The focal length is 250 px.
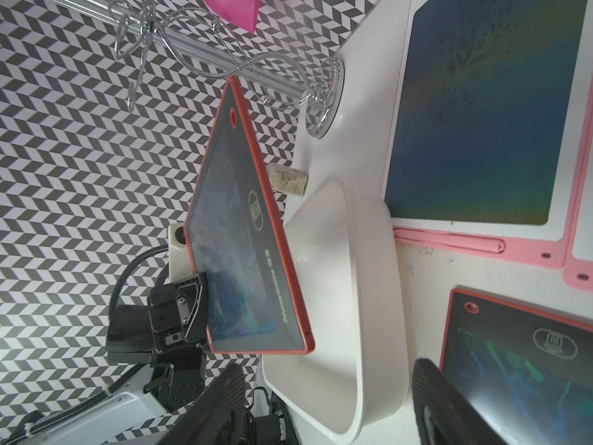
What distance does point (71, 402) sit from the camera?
2.121ft

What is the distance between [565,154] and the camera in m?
0.148

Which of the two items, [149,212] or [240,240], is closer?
[240,240]

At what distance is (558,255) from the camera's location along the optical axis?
14.4cm

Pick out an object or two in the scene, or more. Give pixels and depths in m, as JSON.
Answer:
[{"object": "storage box", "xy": [375, 308], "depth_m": 0.214}, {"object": "tablet", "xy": [244, 250], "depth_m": 0.153}]

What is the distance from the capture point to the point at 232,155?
0.148m

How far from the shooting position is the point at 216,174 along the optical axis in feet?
0.581

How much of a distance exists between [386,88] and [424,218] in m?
0.190

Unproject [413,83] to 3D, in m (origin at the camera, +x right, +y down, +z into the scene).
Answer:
(0.134, -0.147, 0.283)

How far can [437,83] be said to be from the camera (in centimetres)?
24.9

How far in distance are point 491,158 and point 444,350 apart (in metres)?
0.149

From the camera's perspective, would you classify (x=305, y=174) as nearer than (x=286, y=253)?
No

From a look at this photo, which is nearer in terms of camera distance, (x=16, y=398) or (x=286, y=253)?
(x=286, y=253)

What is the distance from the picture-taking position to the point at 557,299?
0.143m

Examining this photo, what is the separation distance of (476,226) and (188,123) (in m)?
0.693

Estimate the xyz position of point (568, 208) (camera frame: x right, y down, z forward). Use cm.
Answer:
(16.4, -0.8, 14.3)

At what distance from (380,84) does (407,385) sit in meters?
0.345

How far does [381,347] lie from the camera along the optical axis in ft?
0.687
